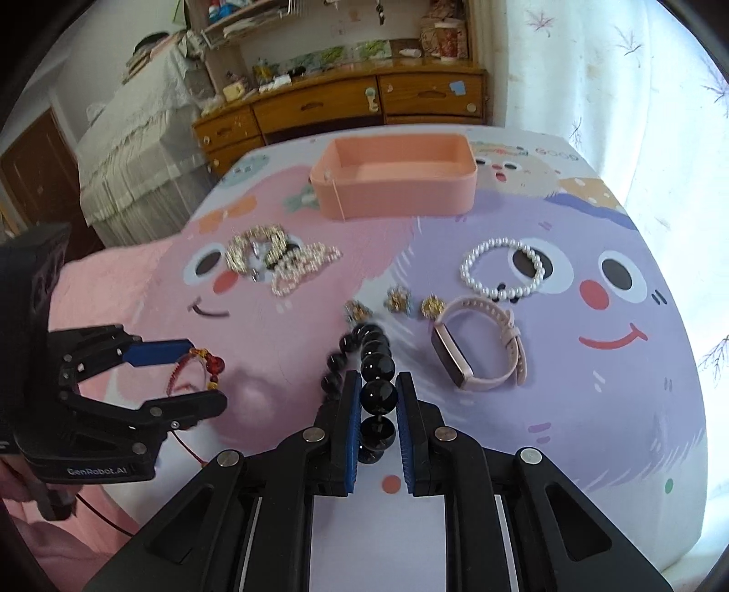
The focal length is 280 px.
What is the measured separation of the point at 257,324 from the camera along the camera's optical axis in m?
0.23

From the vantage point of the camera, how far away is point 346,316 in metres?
0.22

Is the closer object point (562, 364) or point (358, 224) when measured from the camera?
point (562, 364)

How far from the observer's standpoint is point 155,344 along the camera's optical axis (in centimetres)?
15.5

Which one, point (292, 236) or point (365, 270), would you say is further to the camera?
point (292, 236)

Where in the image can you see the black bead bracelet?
[372,364]

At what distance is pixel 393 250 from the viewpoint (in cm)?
25.6

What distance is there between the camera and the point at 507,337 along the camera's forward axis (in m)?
0.18

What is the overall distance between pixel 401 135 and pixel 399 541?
414mm

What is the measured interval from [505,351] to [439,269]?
3.58 inches

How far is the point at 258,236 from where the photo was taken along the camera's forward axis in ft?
0.97

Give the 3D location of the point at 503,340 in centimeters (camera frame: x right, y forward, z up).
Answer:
(9.1, 18.5, -2.0)

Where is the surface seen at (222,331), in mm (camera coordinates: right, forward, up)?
(-147, 237, -18)

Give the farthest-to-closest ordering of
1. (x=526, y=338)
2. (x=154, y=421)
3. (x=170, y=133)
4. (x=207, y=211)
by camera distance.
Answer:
1. (x=170, y=133)
2. (x=207, y=211)
3. (x=526, y=338)
4. (x=154, y=421)

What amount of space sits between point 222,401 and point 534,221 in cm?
32.2

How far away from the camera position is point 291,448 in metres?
0.07

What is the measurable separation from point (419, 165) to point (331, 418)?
35.1cm

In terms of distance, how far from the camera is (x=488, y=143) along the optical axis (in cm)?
36.7
